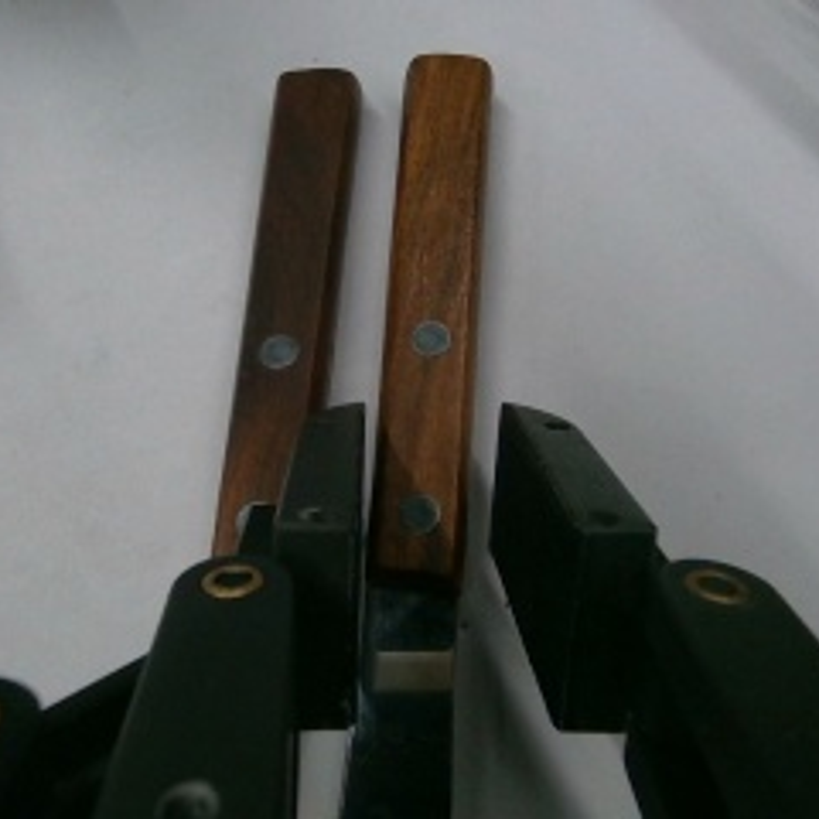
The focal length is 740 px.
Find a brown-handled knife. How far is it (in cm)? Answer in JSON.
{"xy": [284, 353], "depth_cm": 11.1}
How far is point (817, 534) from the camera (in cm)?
10.7
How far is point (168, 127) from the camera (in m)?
0.147
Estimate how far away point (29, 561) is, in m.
0.112
